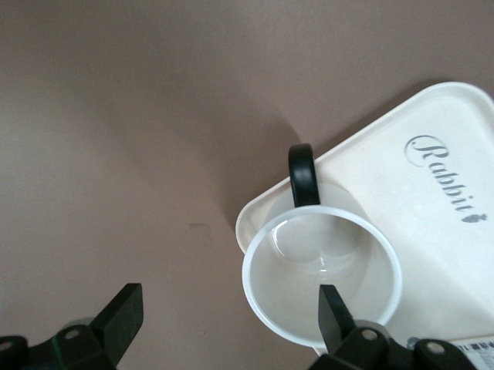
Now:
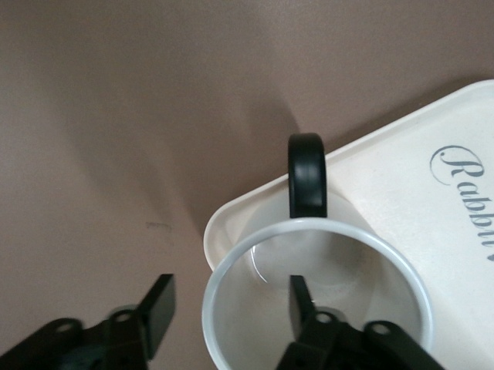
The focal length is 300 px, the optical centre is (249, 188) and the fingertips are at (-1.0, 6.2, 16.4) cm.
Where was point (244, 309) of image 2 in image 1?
[272, 279]
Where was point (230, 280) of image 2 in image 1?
[259, 260]
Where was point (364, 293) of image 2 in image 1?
[365, 258]
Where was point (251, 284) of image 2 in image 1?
[276, 262]
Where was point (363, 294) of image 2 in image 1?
[364, 259]
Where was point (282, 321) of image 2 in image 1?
[303, 287]
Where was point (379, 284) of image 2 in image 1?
[373, 251]
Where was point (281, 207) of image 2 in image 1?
[291, 200]
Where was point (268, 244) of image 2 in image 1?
[285, 229]
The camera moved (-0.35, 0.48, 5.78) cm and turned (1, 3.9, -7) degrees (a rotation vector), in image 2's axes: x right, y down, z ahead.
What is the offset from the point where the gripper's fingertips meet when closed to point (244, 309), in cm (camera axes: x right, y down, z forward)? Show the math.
Match in image 1: (272, 279)
Lens distortion: small
With the camera's turn undone = (272, 279) rotated by (-1, -3.9, 7) degrees = (240, 285)
Disparity in y = 285 − 309 = -24 px
Pixels from centre = 285 − 188 = 97 px
Depth = (focal length × move down − pixels from centre × move ahead) / disparity = (300 × 0.48 − 97 × 5.78) / (-24) = (144 − 560.66) / (-24) = -416.66 / (-24) = 17.4 cm
Right of the camera = (x − centre x) × depth / focal length = (244 − 249) × 17.4 / 300 = -0.3 cm
Down from the camera = (y − centre y) × depth / focal length = (309 − 188) × 17.4 / 300 = 7.0 cm
From the fingertips = (right, down, depth) − fingertips = (-0.3, 7.0, 17.4) − (-1.0, 6.2, 16.4) = (0.7, 0.8, 1.0) cm
Is that point where the fingertips would close? maybe
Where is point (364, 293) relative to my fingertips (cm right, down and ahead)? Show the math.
Match in image 1: (365, 258)
Lens distortion: small
With the camera's turn undone = (365, 258) rotated by (-1, -3.9, 7) degrees = (333, 274)
Disparity in x = 333 − 364 = -31 px
Pixels from centre = 333 − 249 = 84 px
Depth = (focal length × move right − pixels from centre × move ahead) / disparity = (300 × (-0.35) − 84 × 5.78) / (-31) = (-105 − 485.52) / (-31) = -590.52 / (-31) = 19.0 cm
Right of the camera = (x − centre x) × depth / focal length = (364 − 249) × 19.0 / 300 = 7.3 cm
Down from the camera = (y − centre y) × depth / focal length = (293 − 188) × 19.0 / 300 = 6.7 cm
From the fingertips = (right, down, depth) − fingertips = (7.3, 6.7, 19.0) − (-1.0, 6.2, 16.4) = (8.3, 0.5, 2.6) cm
Is that point where the fingertips would close? no
